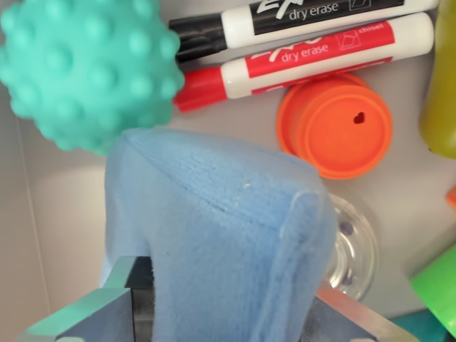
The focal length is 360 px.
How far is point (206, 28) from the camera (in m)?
0.156
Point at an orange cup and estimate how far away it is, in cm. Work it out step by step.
Pixel: (335, 124)
Endpoints: (288, 92), (383, 155)
Size in pixels = sqrt((383 - 288)^2 + (155 - 92)^2) = 114 px
Real size: about 5.2 cm
Distance from the camera = focal length * real size / size in pixels = 360 * 5.2 / 114 = 16.4 cm
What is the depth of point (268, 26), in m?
0.155
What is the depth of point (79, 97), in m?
0.121
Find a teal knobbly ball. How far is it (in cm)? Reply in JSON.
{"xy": [89, 69], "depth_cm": 11.7}
